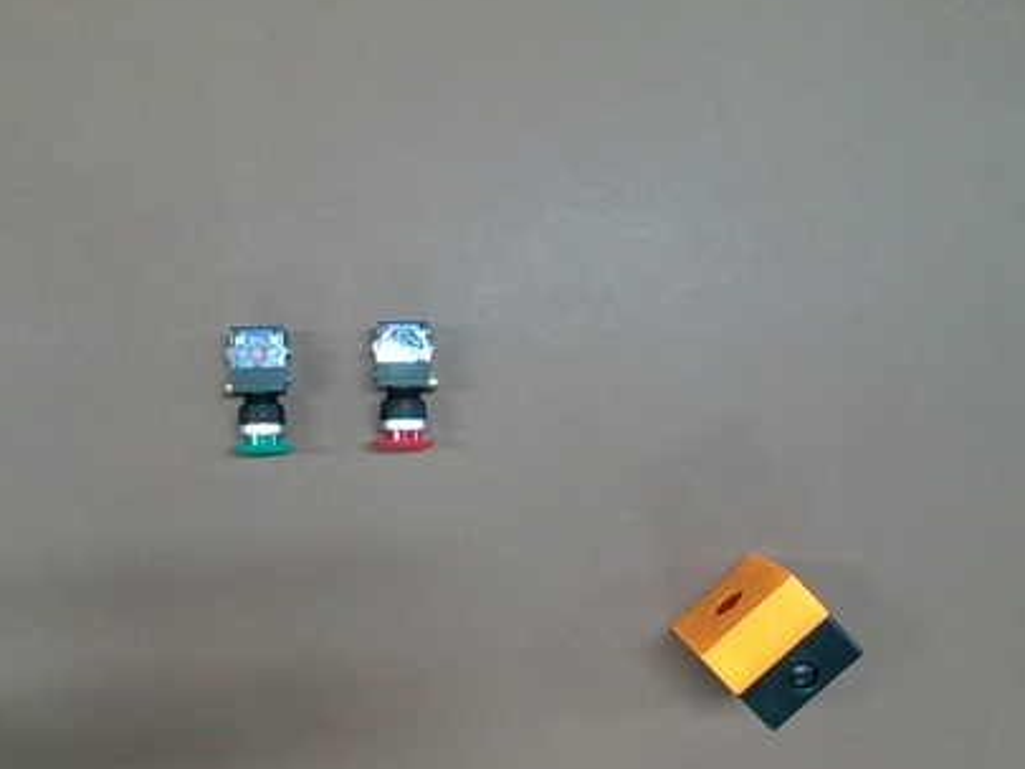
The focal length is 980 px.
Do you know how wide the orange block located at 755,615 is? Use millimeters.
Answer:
70mm wide.
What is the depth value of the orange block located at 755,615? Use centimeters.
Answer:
Maybe 56.6cm.
